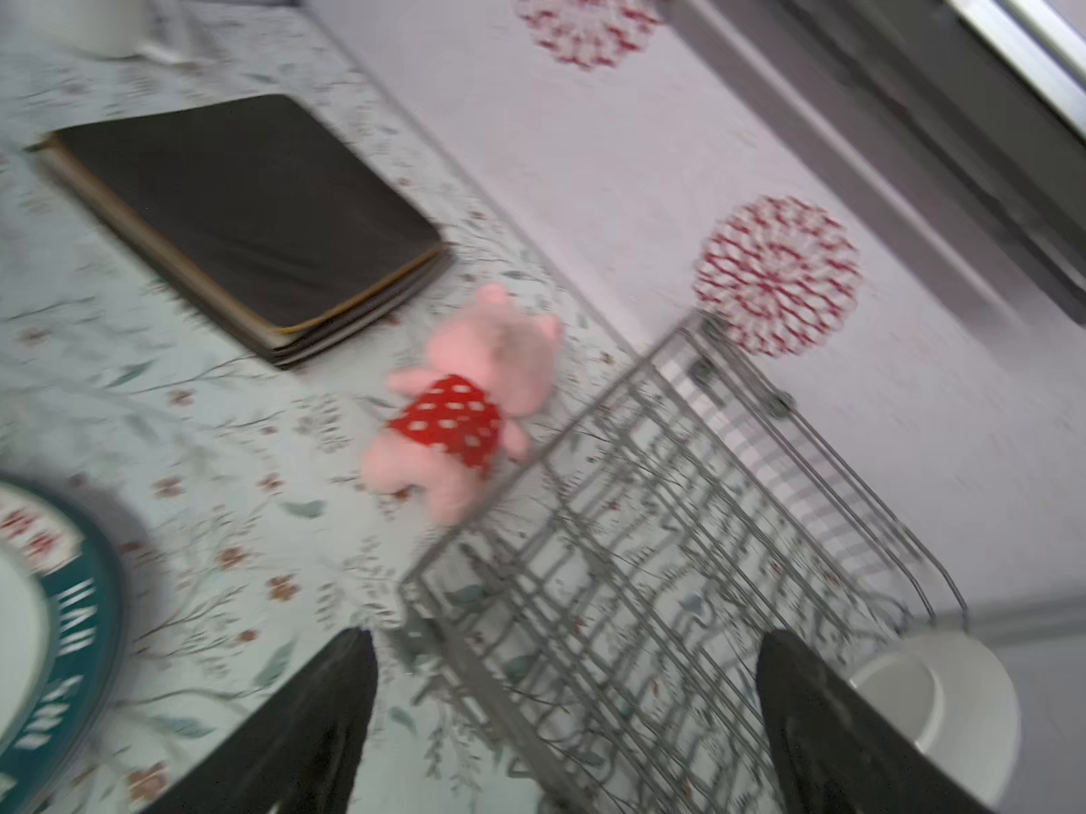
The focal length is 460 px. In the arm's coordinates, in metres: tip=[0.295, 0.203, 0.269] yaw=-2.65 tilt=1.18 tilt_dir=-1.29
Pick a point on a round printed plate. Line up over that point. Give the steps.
Round printed plate: pixel (32, 702)
Spot straight below the gripper: (373, 736)
Offset right in the picture: about -0.154 m
Offset up in the picture: about 0.009 m
Picture right, in the arm's axes = (cos(yaw), sin(yaw)) = (cos(-2.65), sin(-2.65)) = (-0.882, -0.472)
Picture up, in the arm's axes = (-sin(yaw), cos(yaw)) = (0.472, -0.882)
Move = offset right * picture right + offset up * picture up = -0.154 * (-0.882, -0.472) + 0.009 * (0.472, -0.882) = (0.140, 0.065) m
Target = tip + move = (0.295, 0.203) + (0.140, 0.065) = (0.435, 0.268) m
Distance to move = sqrt(0.140^2 + 0.065^2) = 0.154 m
Lined up before the move (within 0.02 m)? 0.154 >= 0.02, so no
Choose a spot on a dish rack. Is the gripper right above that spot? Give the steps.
Dish rack: pixel (688, 527)
Spot straight below the gripper: (373, 736)
Offset right in the picture: about 0.272 m
Offset up in the picture: about 0.171 m
Picture right, in the arm's axes = (cos(yaw), sin(yaw)) = (cos(-2.65), sin(-2.65)) = (-0.882, -0.472)
Picture up, in the arm's axes = (-sin(yaw), cos(yaw)) = (0.472, -0.882)
Move = offset right * picture right + offset up * picture up = 0.272 * (-0.882, -0.472) + 0.171 * (0.472, -0.882) = (-0.159, -0.279) m
Target = tip + move = (0.295, 0.203) + (-0.159, -0.279) = (0.136, -0.076) m
Distance to move = sqrt((-0.159)^2 + (-0.279)^2) = 0.321 m
Lined up (within 0.02 m)? 0.321 >= 0.02, so no
